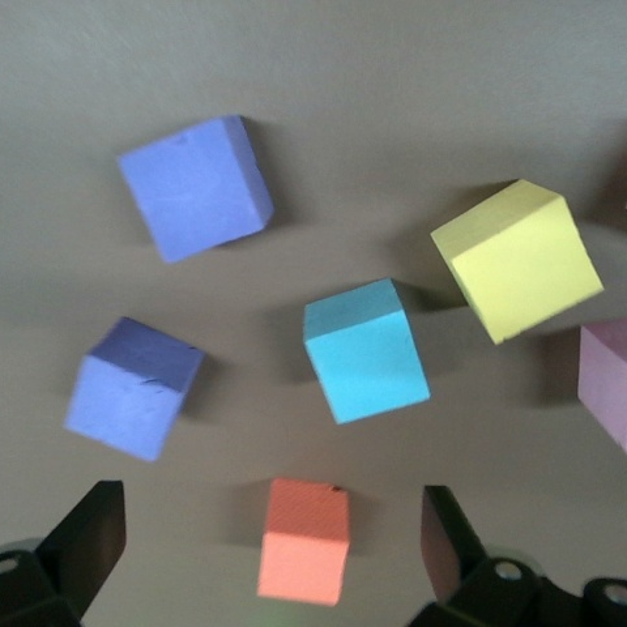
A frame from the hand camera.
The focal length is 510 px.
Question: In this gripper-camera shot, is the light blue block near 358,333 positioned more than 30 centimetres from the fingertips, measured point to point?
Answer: No

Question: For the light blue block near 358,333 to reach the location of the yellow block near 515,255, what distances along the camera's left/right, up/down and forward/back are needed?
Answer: Right 8.2 centimetres; up 4.2 centimetres; back 2.1 centimetres

